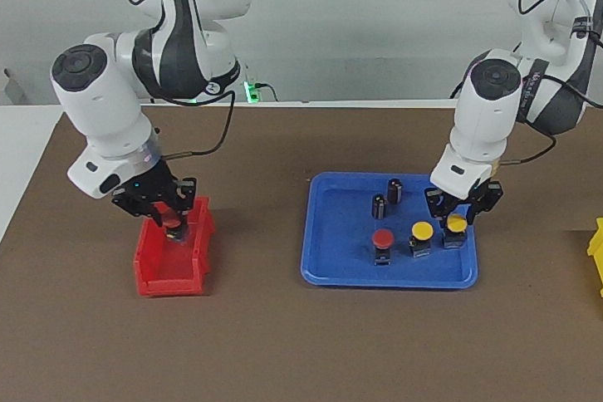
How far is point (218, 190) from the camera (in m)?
1.087
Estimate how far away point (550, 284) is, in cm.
97.2
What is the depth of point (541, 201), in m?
1.084
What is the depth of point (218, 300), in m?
0.942
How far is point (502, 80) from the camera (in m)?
0.687
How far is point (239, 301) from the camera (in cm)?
94.1
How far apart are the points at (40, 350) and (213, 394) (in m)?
0.317
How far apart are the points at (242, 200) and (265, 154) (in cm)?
13.0
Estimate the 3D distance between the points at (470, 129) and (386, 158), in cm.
42.8
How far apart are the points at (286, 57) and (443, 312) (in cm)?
128.1
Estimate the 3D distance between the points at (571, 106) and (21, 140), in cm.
116.4
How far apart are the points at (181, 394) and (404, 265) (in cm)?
45.1
